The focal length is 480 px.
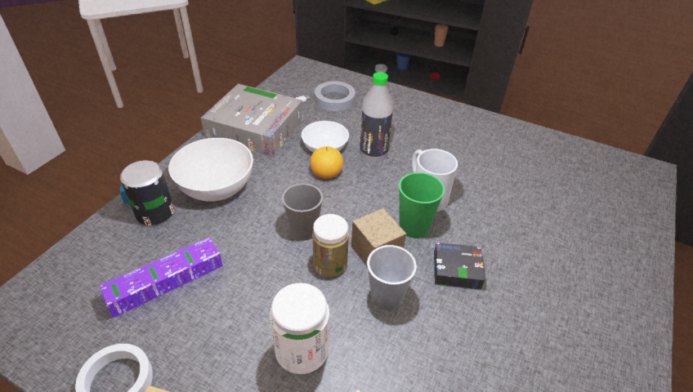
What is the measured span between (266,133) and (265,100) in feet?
0.447

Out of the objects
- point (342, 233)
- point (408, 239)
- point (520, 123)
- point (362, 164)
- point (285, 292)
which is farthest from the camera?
point (520, 123)

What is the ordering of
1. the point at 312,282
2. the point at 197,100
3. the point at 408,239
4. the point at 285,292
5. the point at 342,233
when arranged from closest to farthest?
the point at 285,292, the point at 342,233, the point at 312,282, the point at 408,239, the point at 197,100

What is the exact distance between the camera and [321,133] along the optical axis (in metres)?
1.142

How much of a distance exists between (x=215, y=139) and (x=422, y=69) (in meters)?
1.821

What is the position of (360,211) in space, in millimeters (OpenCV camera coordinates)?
(29, 33, 978)

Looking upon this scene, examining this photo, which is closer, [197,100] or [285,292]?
[285,292]

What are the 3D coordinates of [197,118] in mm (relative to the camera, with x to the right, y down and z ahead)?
(-702, -367, 2250)

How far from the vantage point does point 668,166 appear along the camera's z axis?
43.95 inches

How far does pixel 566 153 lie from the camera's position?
1.138 m

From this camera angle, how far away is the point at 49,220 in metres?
1.756

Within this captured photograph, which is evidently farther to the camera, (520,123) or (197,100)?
(197,100)

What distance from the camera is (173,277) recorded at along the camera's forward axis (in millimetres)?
810

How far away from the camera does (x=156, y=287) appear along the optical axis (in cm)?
80.0

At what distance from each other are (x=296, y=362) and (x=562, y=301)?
0.476 meters

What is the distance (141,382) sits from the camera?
0.685 metres

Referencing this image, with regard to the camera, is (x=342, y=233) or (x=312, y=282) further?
(x=312, y=282)

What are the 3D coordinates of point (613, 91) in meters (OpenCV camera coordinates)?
(1.419, -0.558, 2.542)

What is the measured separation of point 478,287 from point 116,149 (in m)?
1.770

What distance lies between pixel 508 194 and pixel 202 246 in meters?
0.638

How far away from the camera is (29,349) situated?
2.435 ft

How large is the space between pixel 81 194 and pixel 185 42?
1.122 meters

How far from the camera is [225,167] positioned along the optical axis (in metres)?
1.046
